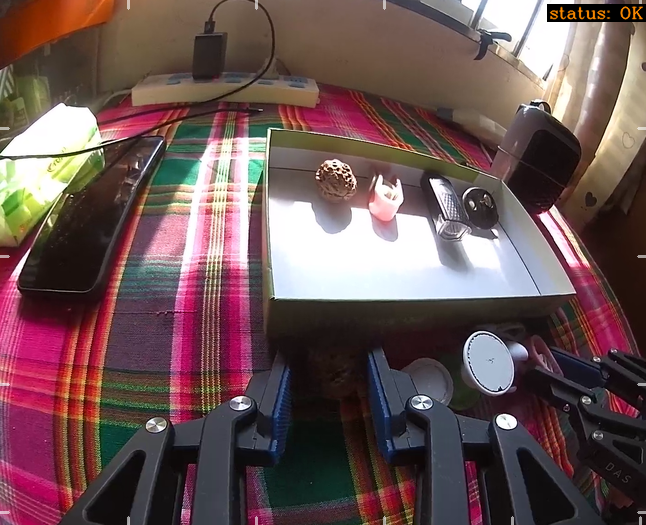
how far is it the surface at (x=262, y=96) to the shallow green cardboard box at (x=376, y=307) around 0.318 m
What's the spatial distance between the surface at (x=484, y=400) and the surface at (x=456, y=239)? around 0.126 m
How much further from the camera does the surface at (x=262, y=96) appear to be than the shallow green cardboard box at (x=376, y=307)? around 0.196 m
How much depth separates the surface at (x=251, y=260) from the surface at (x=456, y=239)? around 0.050 m
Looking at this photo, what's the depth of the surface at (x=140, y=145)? around 0.191 m
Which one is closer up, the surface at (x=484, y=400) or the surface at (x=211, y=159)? the surface at (x=484, y=400)
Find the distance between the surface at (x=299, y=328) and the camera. around 0.121 m
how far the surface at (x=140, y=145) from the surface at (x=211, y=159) around 0.068 m
